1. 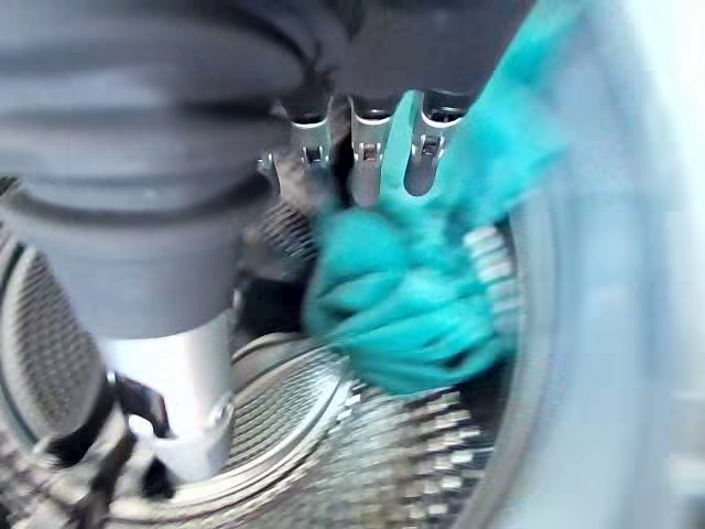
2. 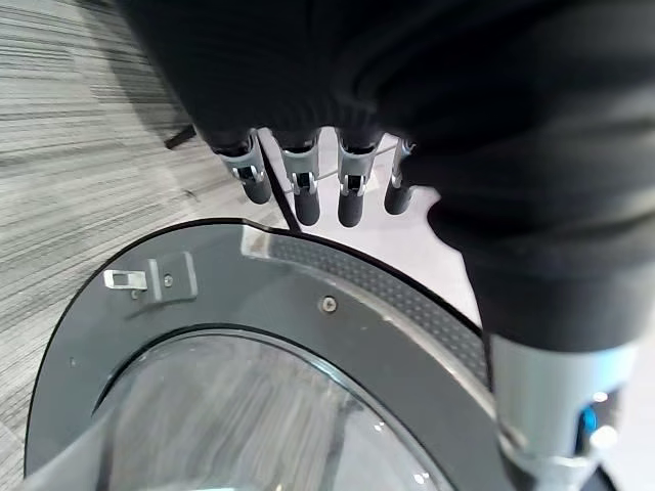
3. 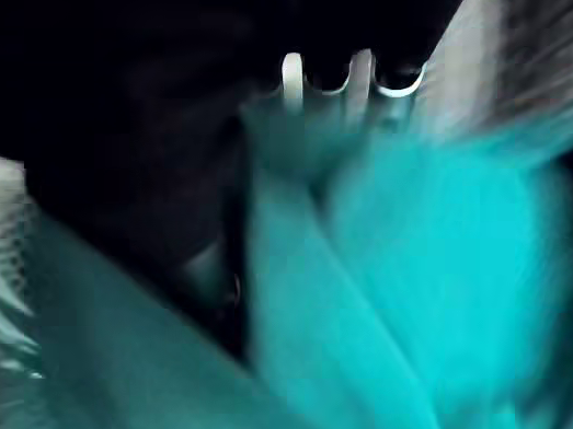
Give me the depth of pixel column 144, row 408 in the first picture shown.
The photo places pixel column 144, row 408 in the first picture shown at a depth of 6.9 cm.

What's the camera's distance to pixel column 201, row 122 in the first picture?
Pixel column 201, row 122 in the first picture appears at a camera distance of 4.6 cm.

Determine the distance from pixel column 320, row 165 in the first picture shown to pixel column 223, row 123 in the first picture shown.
The distance of pixel column 320, row 165 in the first picture shown from pixel column 223, row 123 in the first picture shown is about 11.7 cm.

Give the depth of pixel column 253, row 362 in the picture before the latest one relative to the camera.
Pixel column 253, row 362 in the picture before the latest one has a depth from the camera of 18.0 cm.

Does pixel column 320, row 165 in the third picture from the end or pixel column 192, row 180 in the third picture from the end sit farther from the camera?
Of the pair pixel column 320, row 165 in the third picture from the end and pixel column 192, row 180 in the third picture from the end, the one farther out is pixel column 320, row 165 in the third picture from the end.

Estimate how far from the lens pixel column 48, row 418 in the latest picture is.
From where the picture was taken, pixel column 48, row 418 in the latest picture is about 7.1 cm away.

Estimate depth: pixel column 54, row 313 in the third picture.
The range from the camera to pixel column 54, row 313 in the third picture is 6.8 cm.

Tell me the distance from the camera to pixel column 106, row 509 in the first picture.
The camera is separated from pixel column 106, row 509 in the first picture by 13.8 cm.

